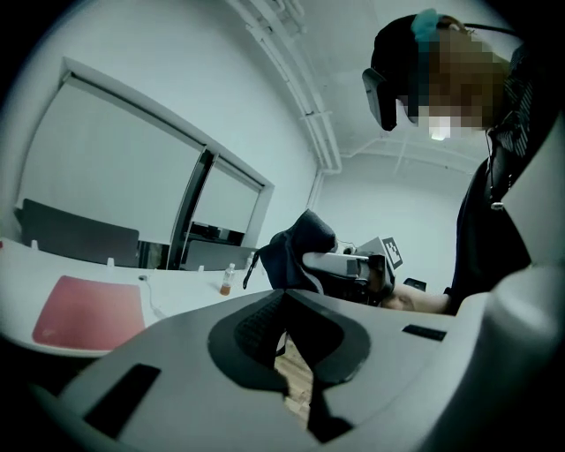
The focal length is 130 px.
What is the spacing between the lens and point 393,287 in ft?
0.506

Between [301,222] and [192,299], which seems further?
[192,299]

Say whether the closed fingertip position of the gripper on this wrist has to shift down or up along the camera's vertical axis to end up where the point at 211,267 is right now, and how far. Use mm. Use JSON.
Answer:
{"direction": "down", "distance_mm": 255}

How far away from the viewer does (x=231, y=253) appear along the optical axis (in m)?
1.055

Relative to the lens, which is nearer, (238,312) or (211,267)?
(238,312)

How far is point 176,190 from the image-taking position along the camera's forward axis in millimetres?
755

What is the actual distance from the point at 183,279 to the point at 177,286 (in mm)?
88

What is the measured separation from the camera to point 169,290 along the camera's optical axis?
517 mm

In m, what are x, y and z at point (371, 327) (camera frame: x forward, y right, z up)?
(0.049, 0.044, -0.049)

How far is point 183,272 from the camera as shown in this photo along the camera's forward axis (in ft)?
2.395

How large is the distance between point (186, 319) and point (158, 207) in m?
1.000

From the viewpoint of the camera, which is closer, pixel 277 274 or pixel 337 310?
pixel 337 310

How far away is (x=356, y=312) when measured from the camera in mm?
63

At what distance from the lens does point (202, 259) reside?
0.864 meters

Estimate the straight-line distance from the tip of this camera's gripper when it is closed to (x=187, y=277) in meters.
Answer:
0.873

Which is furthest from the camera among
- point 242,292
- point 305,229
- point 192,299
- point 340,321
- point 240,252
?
point 240,252

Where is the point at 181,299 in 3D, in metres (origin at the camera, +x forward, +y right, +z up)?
(0.498, -0.475, -0.347)

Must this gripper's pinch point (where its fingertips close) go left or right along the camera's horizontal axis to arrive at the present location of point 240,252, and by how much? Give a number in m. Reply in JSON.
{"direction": "left", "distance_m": 0.368}

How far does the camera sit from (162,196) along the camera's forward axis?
2.274ft

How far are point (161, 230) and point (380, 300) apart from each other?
112.8 centimetres

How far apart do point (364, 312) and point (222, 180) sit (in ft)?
4.070

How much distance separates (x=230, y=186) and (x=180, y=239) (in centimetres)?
62.5

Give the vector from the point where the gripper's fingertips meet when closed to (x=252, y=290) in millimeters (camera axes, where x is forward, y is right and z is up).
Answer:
(777, -213, -398)

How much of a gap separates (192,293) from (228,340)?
0.762 metres

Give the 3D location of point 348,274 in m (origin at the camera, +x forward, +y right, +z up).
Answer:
(0.157, 0.086, -0.063)

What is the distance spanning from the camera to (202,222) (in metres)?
1.013

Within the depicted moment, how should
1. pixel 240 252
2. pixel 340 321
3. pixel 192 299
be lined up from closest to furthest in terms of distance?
pixel 340 321
pixel 192 299
pixel 240 252
